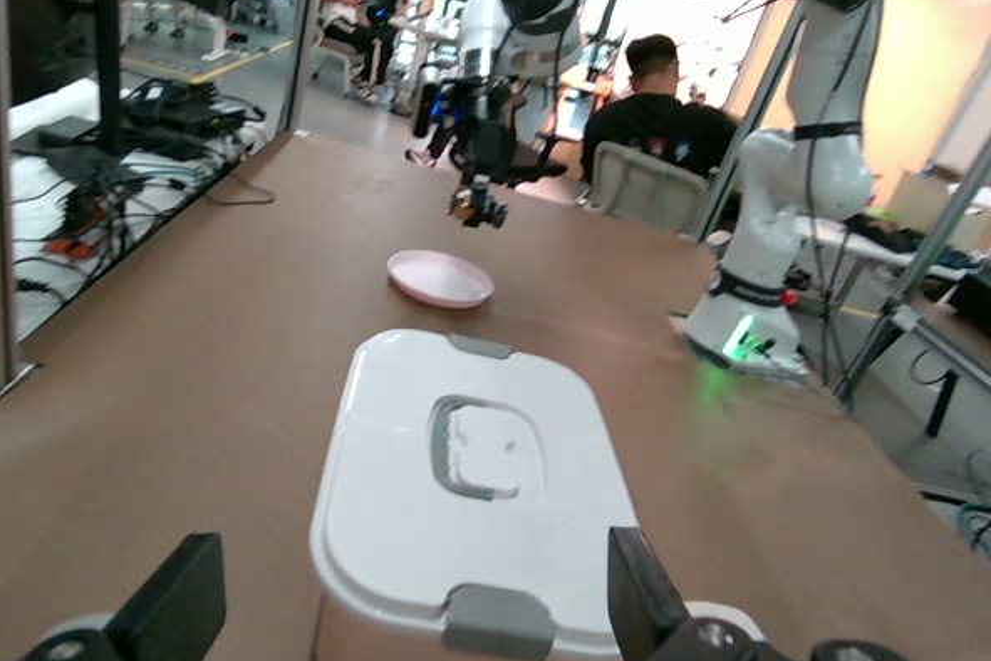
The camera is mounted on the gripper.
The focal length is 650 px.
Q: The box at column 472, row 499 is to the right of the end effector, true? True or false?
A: True.
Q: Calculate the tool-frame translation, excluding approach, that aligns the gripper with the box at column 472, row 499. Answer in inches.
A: The gripper should go 0.7 inches right and 4.2 inches down.
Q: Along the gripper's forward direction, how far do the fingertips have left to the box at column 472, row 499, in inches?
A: The box at column 472, row 499: 11.2 inches.
